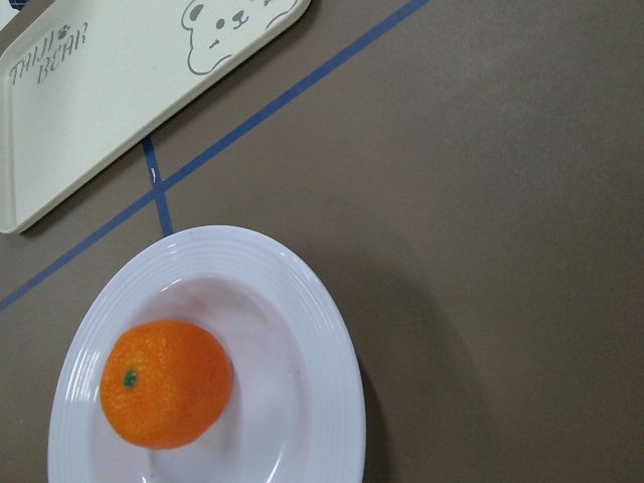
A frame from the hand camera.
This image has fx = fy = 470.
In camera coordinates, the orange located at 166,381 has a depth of 24 centimeters.
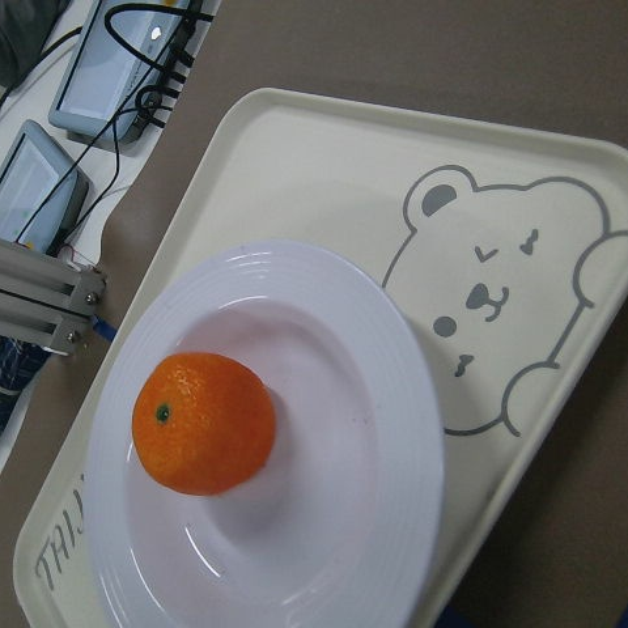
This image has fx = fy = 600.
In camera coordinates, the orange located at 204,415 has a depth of 28 centimeters.
